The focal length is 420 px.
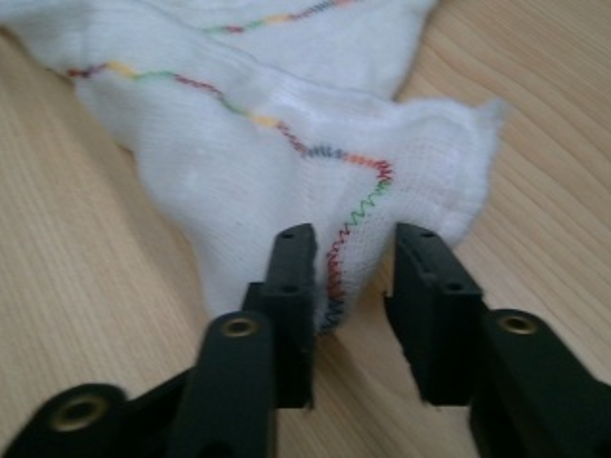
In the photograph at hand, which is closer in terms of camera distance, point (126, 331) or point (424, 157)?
point (424, 157)

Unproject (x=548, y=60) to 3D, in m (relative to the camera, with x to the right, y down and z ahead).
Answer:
(0.118, -0.082, 0.195)

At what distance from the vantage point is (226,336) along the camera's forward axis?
0.066 metres

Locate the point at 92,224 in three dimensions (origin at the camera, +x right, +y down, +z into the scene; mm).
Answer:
(-75, -2, 149)

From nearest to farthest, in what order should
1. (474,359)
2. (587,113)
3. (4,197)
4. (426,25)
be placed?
1. (474,359)
2. (4,197)
3. (587,113)
4. (426,25)

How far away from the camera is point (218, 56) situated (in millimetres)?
168

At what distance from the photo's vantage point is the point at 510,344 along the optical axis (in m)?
0.063

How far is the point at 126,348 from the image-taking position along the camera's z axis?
5.10 inches

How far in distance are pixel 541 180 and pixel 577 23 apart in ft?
0.359

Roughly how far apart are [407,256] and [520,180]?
104mm

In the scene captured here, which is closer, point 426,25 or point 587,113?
point 587,113

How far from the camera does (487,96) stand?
0.183m

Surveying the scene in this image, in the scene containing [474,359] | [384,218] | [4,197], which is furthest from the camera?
[4,197]

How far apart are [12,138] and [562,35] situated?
256 mm

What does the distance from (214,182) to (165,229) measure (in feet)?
0.142

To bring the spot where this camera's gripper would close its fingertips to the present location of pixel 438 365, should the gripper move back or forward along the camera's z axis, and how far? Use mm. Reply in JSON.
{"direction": "back", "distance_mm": 38}

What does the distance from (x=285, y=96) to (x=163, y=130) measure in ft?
0.175

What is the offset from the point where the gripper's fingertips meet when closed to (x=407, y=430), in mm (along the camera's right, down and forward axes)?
(17, 53, 8)

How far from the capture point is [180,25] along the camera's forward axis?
6.67 inches

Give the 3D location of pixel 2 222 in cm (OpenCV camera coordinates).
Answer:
(-10.6, -0.2, 14.9)

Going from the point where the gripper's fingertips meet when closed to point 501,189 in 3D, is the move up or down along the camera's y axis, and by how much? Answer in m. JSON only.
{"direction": "up", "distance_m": 0.022}

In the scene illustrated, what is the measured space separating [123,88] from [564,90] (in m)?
0.187

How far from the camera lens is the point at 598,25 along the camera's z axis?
20.8 centimetres

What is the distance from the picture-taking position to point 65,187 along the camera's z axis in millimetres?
156

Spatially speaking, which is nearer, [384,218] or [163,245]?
[384,218]

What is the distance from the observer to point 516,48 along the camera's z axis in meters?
0.198

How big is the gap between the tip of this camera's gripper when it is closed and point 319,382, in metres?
0.043
